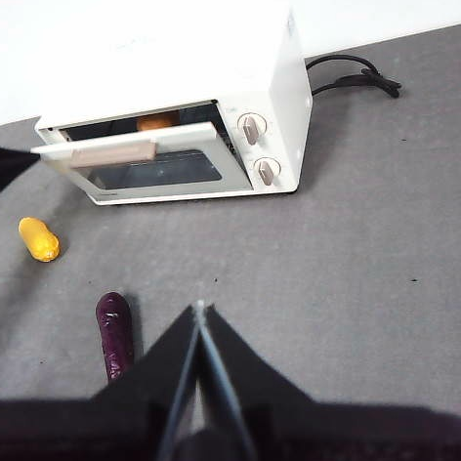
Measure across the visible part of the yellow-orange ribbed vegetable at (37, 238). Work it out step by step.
True size ≈ 4.5 cm
Edge pixels: (27, 245), (50, 231)
Size in the image = √((50 − 27)² + (245 − 231)²) = 27 px
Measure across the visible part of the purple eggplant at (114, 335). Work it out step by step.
True size ≈ 4.1 cm
Edge pixels: (101, 338), (132, 332)
Size in the image = √((132 − 101)² + (338 − 332)²) = 32 px
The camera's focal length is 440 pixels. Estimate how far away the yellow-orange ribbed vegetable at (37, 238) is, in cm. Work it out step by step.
Distance from the camera = focal length × true size ÷ size in the image = 440 × 4.5 ÷ 27 = 73.3 cm
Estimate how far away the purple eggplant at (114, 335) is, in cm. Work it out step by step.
Distance from the camera = focal length × true size ÷ size in the image = 440 × 4.1 ÷ 32 = 56.4 cm
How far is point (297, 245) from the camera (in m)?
0.601
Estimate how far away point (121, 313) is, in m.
0.598
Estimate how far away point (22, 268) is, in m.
0.775
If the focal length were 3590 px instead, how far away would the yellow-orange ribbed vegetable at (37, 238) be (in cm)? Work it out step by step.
Distance from the camera = focal length × true size ÷ size in the image = 3590 × 4.5 ÷ 27 = 598.3 cm
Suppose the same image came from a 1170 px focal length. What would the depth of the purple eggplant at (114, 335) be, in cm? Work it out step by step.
Distance from the camera = focal length × true size ÷ size in the image = 1170 × 4.1 ÷ 32 = 149.9 cm
